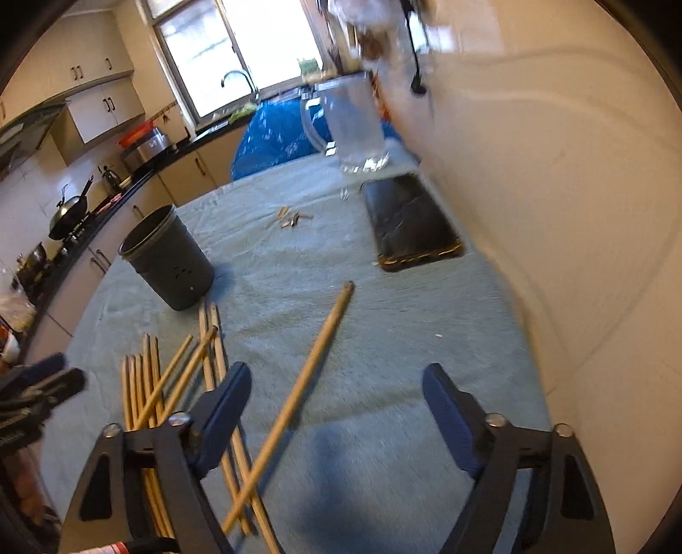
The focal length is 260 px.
Which one is closer up, point (293, 419) or the spot located at (411, 221)?
Answer: That would be point (293, 419).
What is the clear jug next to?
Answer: The clear jug is next to a blue plastic bag.
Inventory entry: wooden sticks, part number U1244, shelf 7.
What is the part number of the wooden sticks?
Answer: The part number is U1244.
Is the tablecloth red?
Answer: No, it's light blue.
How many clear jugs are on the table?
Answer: There is one clear jug on the table.
